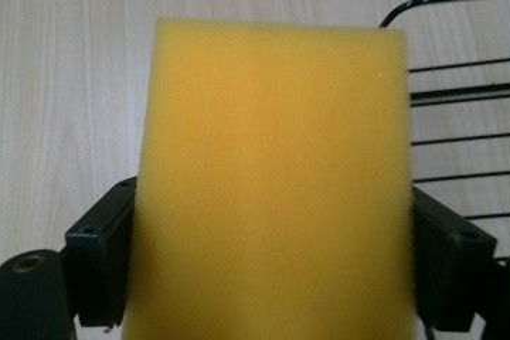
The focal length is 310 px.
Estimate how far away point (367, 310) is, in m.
0.064
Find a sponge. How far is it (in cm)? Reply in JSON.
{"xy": [271, 184], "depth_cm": 6.6}
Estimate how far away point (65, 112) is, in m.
0.188
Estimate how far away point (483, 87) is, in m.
0.177
